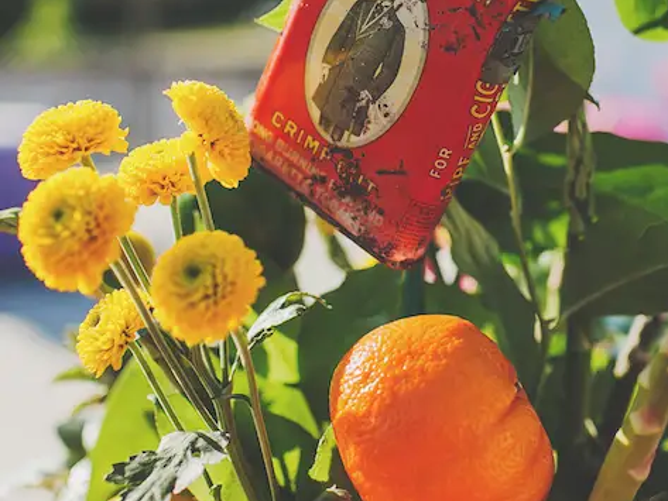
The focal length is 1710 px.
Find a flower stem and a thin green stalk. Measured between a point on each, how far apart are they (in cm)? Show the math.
Flower stem: at (624, 463), depth ≈ 41.3 cm
Thin green stalk: at (517, 227), depth ≈ 52.4 cm
Difference across the image ≈ 5.5 cm
Depth difference = 52.4 − 41.3 = 11.1 cm
Straight-line distance = √(difference across the image² + depth difference²) = √(5.5² + 11.1²) = 12.4 cm
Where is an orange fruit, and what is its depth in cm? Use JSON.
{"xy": [439, 438], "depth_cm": 44.2}
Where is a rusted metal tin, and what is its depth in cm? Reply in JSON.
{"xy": [398, 45], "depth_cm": 46.7}
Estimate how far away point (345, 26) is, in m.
0.470
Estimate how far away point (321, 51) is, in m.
0.473
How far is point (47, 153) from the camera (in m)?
0.437
